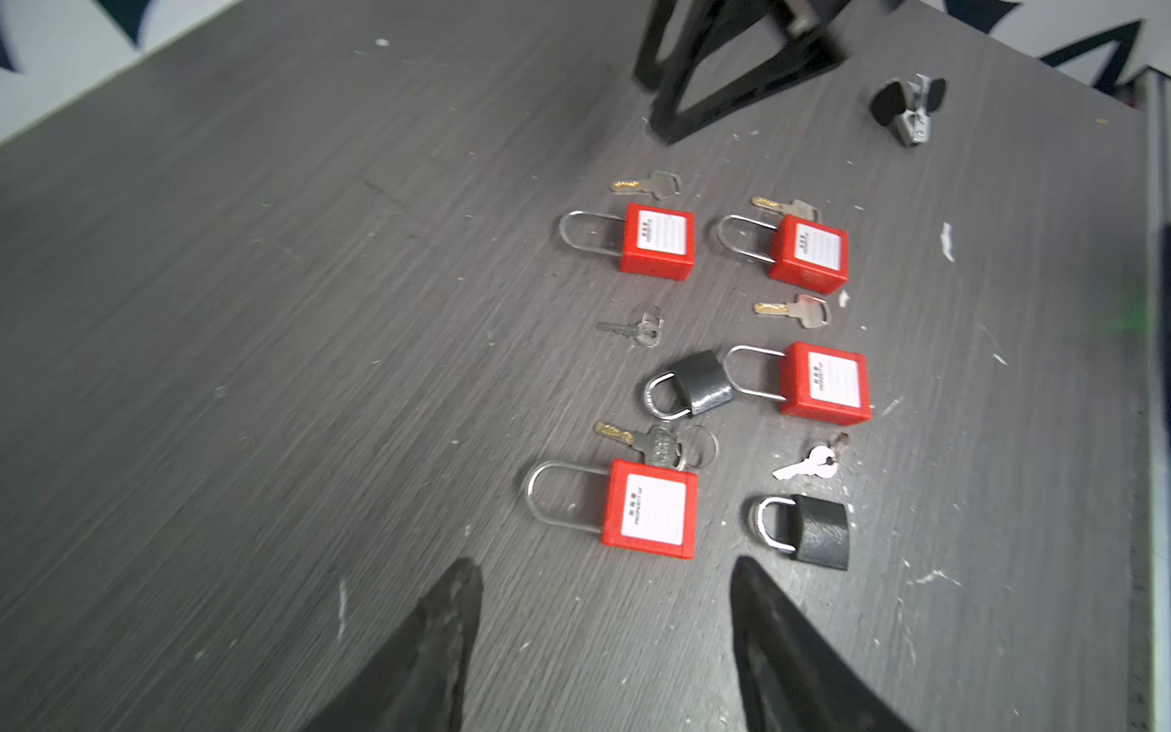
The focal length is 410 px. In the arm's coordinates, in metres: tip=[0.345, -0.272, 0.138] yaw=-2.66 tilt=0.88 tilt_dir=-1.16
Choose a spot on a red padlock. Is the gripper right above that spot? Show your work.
Red padlock: at (656, 252)
Where the gripper would land: (575, 562)
Offset right in the picture ≈ 0.047 m
Offset up in the picture ≈ 0.163 m
Picture right, in the arm's axes = (cos(yaw), sin(yaw)) = (cos(-2.66), sin(-2.66)) = (-0.886, -0.463)
Picture up, in the arm's axes = (-sin(yaw), cos(yaw)) = (0.463, -0.886)
Move = offset right × picture right + offset up × picture up = 0.047 × (-0.886, -0.463) + 0.163 × (0.463, -0.886) = (0.034, -0.166) m
New position = tip + move = (0.345, -0.272) + (0.034, -0.166) = (0.379, -0.438) m
Length of the move = √(0.034² + (-0.166)²) = 0.169 m
Lined up (within 0.02 m)? 0.169 ≥ 0.02, so no
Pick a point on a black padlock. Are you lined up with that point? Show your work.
Black padlock: at (697, 374)
Where the gripper would land: (575, 562)
Offset right in the picture ≈ 0.070 m
Offset up in the picture ≈ 0.092 m
Picture right, in the arm's axes = (cos(yaw), sin(yaw)) = (cos(-2.66), sin(-2.66)) = (-0.886, -0.463)
Picture up, in the arm's axes = (-sin(yaw), cos(yaw)) = (0.463, -0.886)
Move = offset right × picture right + offset up × picture up = 0.070 × (-0.886, -0.463) + 0.092 × (0.463, -0.886) = (-0.019, -0.114) m
New position = tip + move = (0.345, -0.272) + (-0.019, -0.114) = (0.326, -0.386) m
Length of the move = √((-0.019)² + (-0.114)²) = 0.116 m
Lined up (within 0.02 m)? 0.116 ≥ 0.02, so no
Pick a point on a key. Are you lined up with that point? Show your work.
Key: at (807, 308)
Where the gripper would land: (575, 562)
Offset right in the picture ≈ 0.154 m
Offset up in the picture ≈ 0.143 m
Picture right, in the arm's axes = (cos(yaw), sin(yaw)) = (cos(-2.66), sin(-2.66)) = (-0.886, -0.463)
Picture up, in the arm's axes = (-sin(yaw), cos(yaw)) = (0.463, -0.886)
Move = offset right × picture right + offset up × picture up = 0.154 × (-0.886, -0.463) + 0.143 × (0.463, -0.886) = (-0.070, -0.198) m
New position = tip + move = (0.345, -0.272) + (-0.070, -0.198) = (0.275, -0.470) m
Length of the move = √((-0.070)² + (-0.198)²) = 0.210 m
Lined up (within 0.02 m)? 0.210 ≥ 0.02, so no
